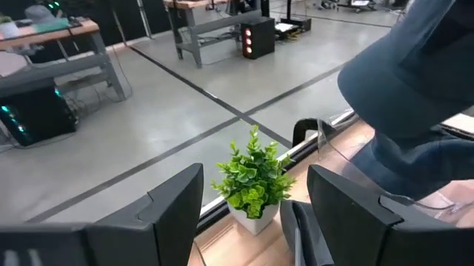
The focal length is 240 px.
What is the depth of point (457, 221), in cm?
40.6
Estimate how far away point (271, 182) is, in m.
0.353
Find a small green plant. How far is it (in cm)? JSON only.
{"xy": [254, 188], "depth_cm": 33.9}
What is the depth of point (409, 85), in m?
0.317
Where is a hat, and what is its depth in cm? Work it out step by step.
Location: (405, 81)
Opposite edges: (389, 32), (461, 111)
Span in pixels = sqrt((461 - 389)^2 + (111 - 32)^2) = 107 px
Physical span: about 14.0 cm
Distance = focal length * physical span / span in pixels = 240 * 14.0 / 107 = 31.4 cm
